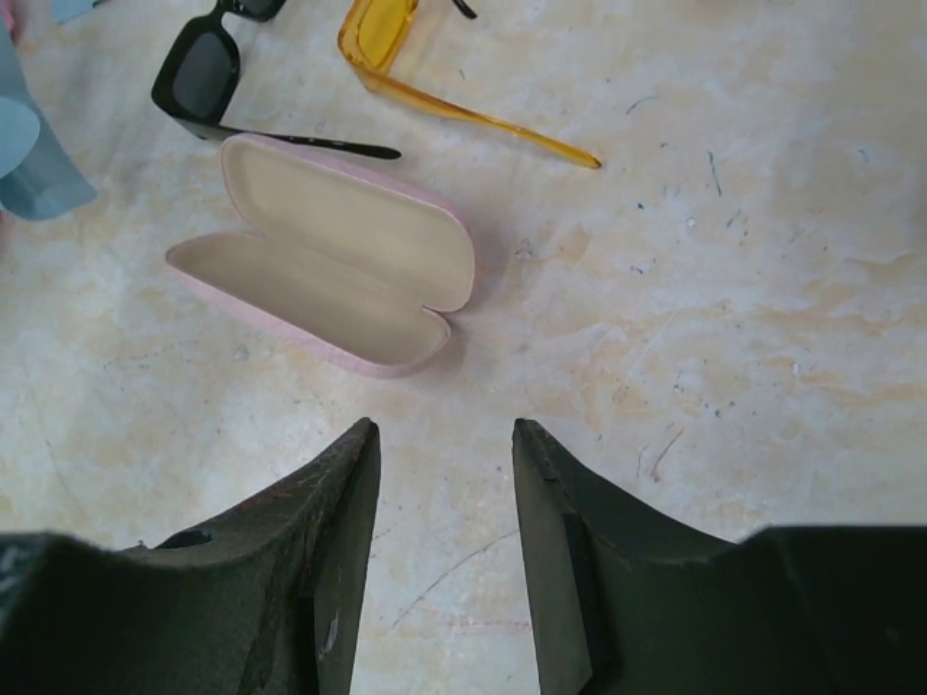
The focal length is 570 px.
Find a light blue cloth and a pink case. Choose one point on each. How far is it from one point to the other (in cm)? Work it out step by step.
Light blue cloth: at (47, 187), depth ≈ 33.7 cm
Pink case: at (352, 264), depth ≈ 31.8 cm
Offset across the image ≈ 19.4 cm
Depth offset = 33.7 − 31.8 = 1.9 cm
Distance = √(offset across the image² + depth offset²) = √(19.4² + 1.9²) = 19.5 cm
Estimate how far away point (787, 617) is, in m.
0.034
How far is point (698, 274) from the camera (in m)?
0.273
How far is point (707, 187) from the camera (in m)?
0.280
